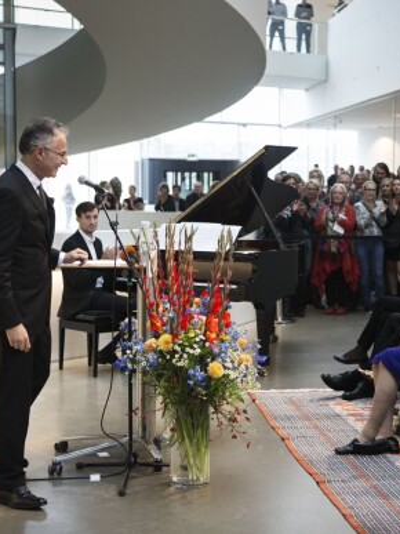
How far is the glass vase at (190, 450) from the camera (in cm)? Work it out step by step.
Edge pixels: (190, 406), (189, 485)
Physical size ≈ 37.6 cm
Apparent size = √((190 − 189)² + (485 − 406)²) = 79 px
Focal length ≈ 1050 px
Distance from the camera = focal length × physical size / apparent size = 1050 × 37.6 / 79 = 499.7 cm
